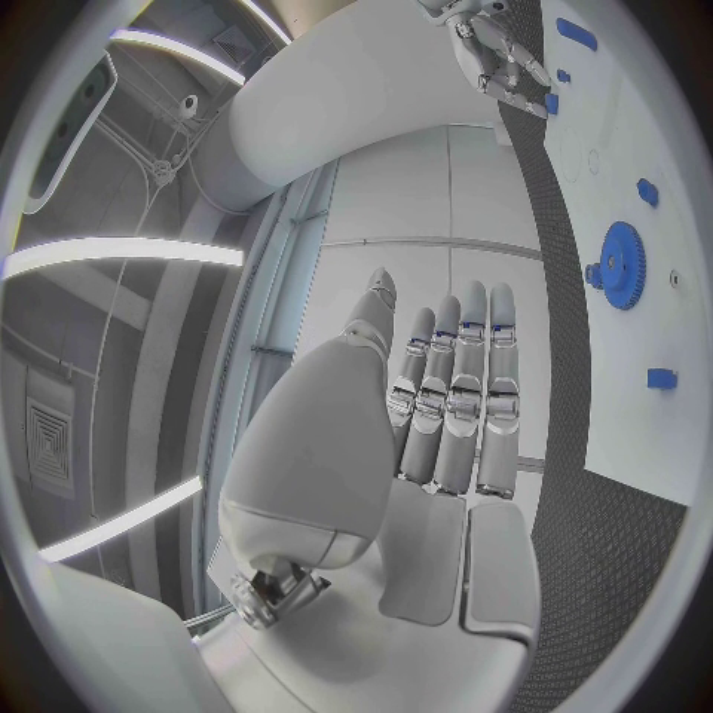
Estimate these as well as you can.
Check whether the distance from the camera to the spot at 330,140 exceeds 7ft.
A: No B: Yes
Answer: A: No
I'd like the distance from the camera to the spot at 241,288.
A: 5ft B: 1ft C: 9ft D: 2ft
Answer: A: 5ft
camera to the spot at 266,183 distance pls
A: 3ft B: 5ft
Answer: B: 5ft
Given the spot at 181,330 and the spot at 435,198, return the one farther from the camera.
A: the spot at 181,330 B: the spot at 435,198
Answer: A: the spot at 181,330
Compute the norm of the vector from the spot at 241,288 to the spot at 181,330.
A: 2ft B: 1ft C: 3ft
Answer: A: 2ft
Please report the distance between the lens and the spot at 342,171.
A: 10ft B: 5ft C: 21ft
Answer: B: 5ft
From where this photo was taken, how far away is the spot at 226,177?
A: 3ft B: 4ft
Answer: B: 4ft
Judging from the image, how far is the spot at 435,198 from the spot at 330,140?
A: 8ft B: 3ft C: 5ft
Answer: B: 3ft
